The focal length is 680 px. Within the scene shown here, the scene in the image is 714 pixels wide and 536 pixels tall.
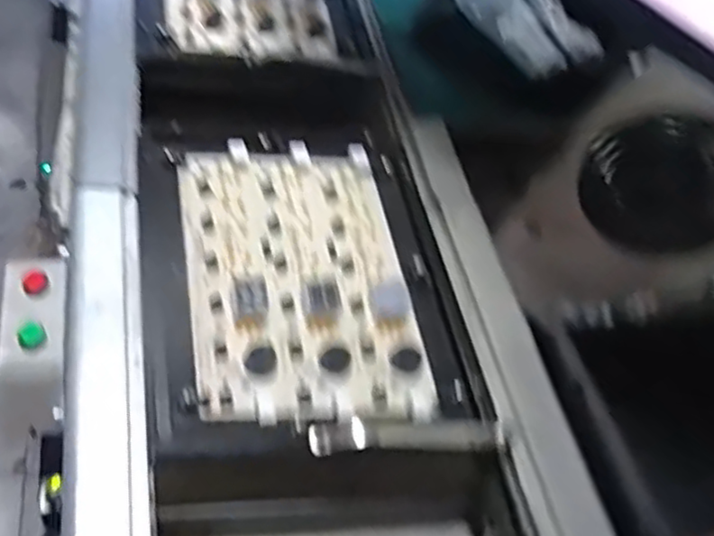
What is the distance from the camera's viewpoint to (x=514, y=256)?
0.608 meters

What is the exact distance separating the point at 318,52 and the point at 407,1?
0.518 feet

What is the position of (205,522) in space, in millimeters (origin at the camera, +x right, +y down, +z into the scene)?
(-105, 175, 476)

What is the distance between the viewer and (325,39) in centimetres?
67.1

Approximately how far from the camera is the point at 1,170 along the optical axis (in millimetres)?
1304

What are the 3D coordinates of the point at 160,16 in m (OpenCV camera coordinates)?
(-0.181, -0.235, 0.601)

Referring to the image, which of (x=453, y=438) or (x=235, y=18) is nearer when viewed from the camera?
(x=453, y=438)

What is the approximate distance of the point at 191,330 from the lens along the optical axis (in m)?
0.458

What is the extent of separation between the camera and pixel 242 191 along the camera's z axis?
537mm

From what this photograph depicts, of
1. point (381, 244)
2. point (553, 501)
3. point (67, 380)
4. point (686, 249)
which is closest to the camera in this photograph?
point (67, 380)

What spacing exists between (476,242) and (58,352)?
325 millimetres

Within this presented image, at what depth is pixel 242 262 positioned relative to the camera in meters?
0.503

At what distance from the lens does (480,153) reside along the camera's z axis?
68.9cm

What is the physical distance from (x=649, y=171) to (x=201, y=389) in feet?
1.353

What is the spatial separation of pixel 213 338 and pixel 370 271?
0.453 ft

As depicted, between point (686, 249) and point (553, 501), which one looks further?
point (686, 249)

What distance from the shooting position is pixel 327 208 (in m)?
0.562

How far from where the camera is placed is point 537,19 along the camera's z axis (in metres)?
0.625

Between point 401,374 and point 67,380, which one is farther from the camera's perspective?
point 401,374

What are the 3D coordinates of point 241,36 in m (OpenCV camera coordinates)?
(-0.110, -0.223, 0.638)

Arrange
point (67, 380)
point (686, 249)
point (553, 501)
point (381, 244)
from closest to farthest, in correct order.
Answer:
point (67, 380)
point (553, 501)
point (381, 244)
point (686, 249)

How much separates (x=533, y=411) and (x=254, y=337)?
0.188 metres

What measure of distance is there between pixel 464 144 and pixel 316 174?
0.187 m
